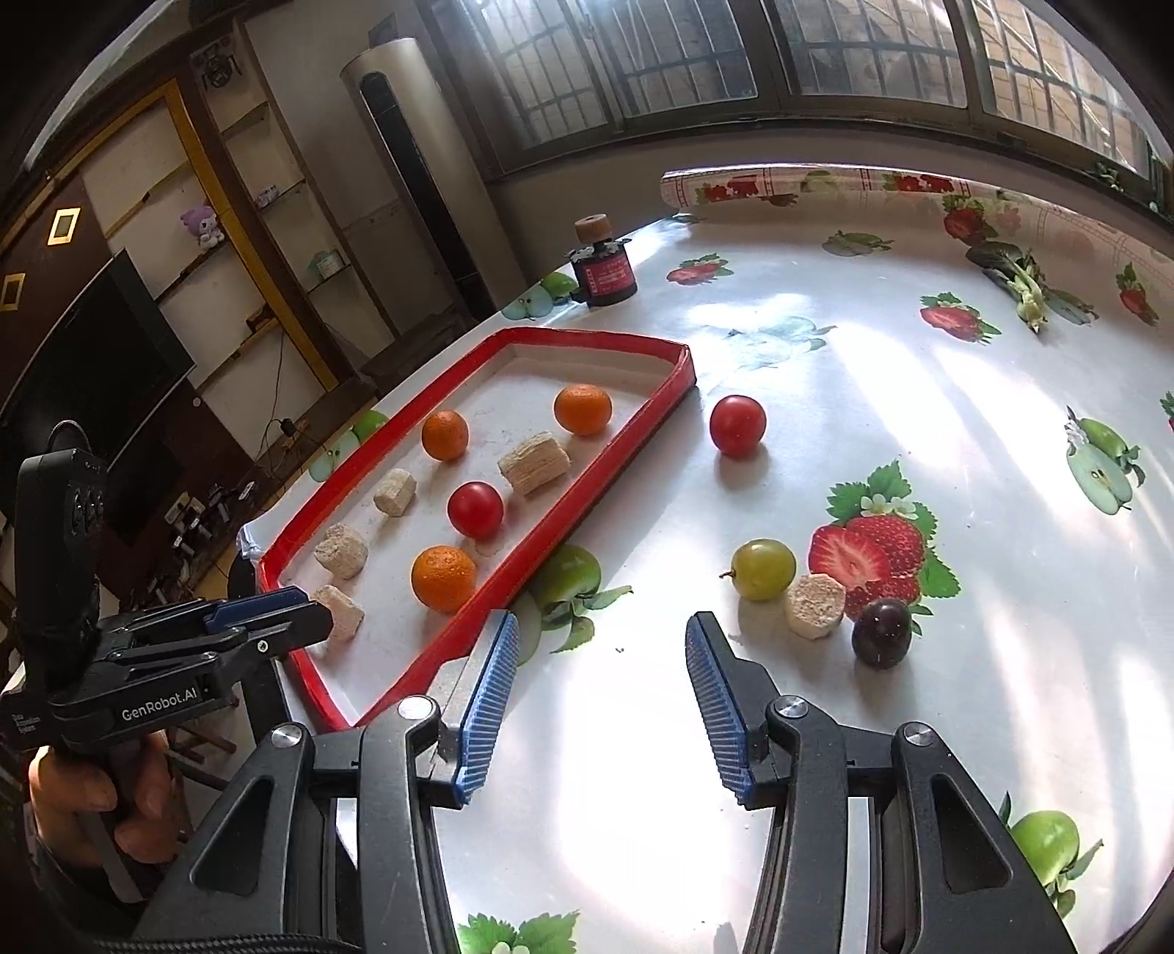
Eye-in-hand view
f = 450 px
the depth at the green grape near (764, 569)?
It's about 17.0 centimetres away.
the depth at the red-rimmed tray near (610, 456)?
It's about 23.7 centimetres away.
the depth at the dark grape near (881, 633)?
It's about 13.7 centimetres away.
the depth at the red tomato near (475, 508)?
It's about 24.3 centimetres away.
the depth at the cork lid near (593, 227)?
It's about 37.7 centimetres away.
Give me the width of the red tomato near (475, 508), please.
Maybe 3.5 centimetres.
